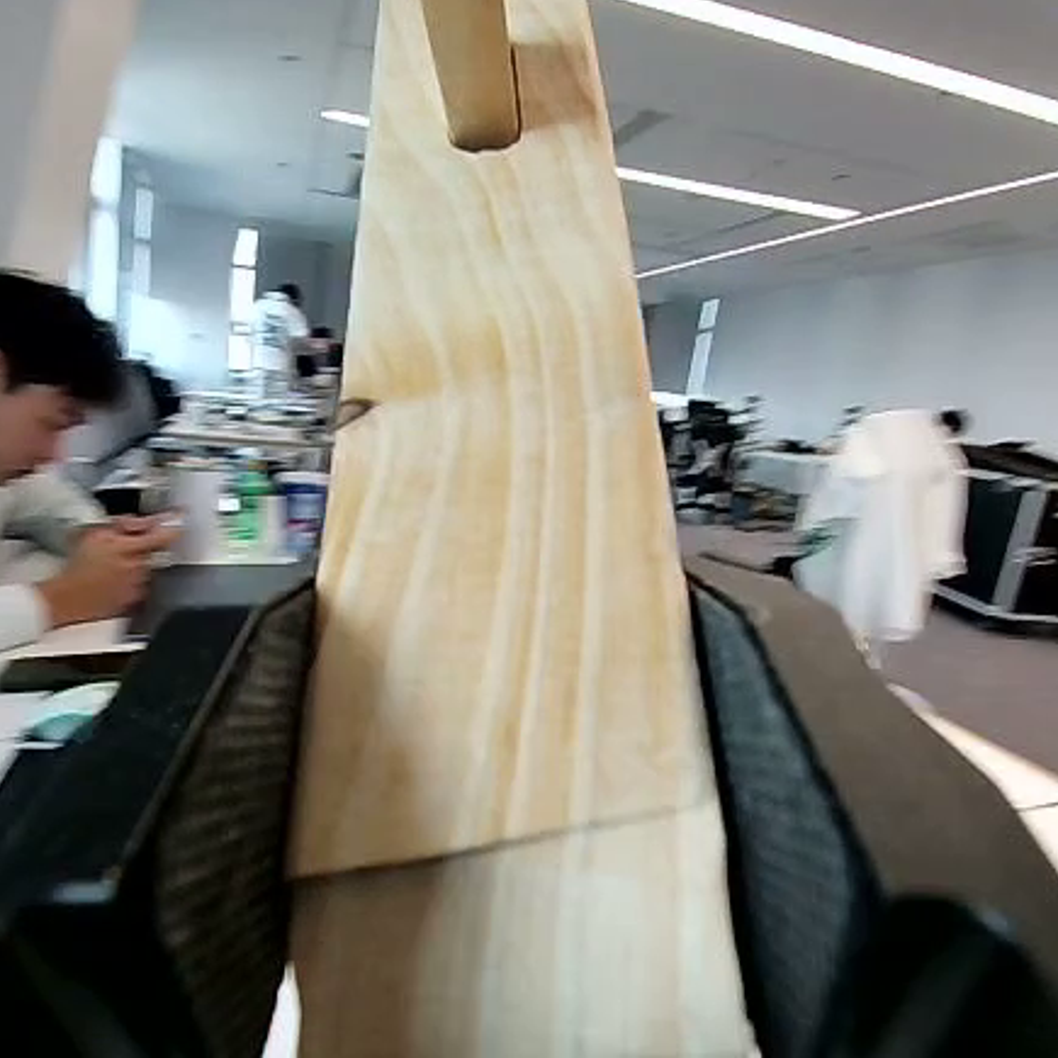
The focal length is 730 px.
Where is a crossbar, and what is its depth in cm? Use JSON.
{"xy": [456, 13], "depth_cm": 10.0}
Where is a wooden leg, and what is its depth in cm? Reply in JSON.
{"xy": [497, 475], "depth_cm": 8.8}
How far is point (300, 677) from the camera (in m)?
0.078
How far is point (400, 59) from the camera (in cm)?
11.7
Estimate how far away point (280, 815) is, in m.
0.072
